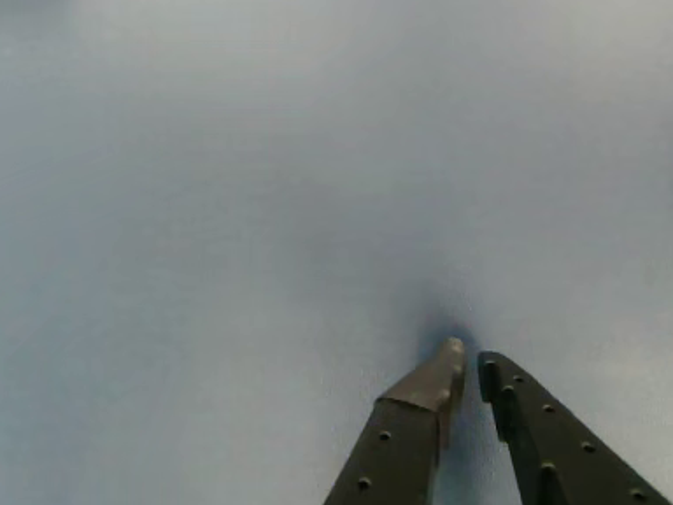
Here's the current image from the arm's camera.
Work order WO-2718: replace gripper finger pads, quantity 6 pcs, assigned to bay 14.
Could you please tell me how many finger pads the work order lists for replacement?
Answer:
The work order lists 6 pcs of gripper finger pads.
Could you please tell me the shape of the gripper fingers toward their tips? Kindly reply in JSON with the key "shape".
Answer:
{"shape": "tapered"}
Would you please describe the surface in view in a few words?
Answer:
A plain, smooth grey-blue surface
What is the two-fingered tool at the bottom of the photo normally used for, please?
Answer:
Gripping and picking up objects
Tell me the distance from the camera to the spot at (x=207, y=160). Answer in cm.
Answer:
16.9
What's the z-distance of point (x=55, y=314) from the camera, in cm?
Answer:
17.9
